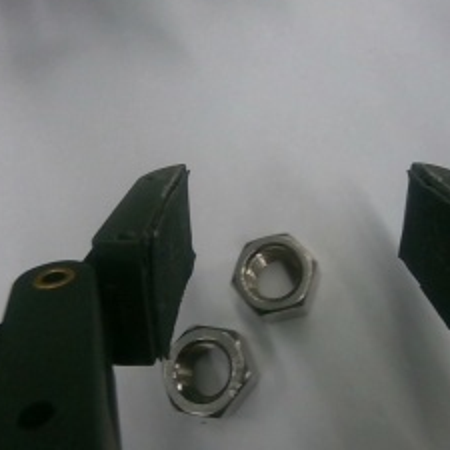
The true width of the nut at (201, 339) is 22 mm.
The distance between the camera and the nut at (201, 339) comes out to 108 mm.
